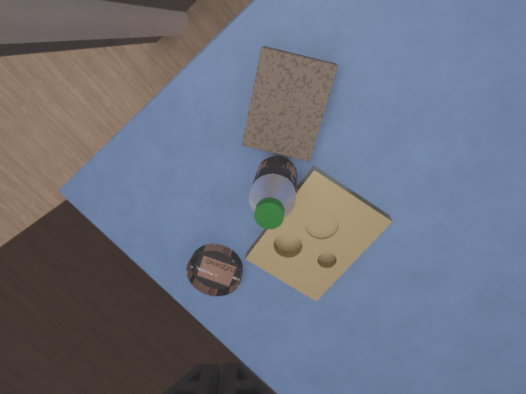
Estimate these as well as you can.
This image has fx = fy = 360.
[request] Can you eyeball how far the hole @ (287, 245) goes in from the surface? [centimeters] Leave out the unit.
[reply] 1.6
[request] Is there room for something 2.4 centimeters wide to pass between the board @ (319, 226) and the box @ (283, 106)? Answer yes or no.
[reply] no
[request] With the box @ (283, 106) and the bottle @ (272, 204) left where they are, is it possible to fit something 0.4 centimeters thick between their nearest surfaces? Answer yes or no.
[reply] yes
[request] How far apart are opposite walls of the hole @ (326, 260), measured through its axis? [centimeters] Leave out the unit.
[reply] 2.6
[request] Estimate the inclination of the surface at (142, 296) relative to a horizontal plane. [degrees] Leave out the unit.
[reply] 90
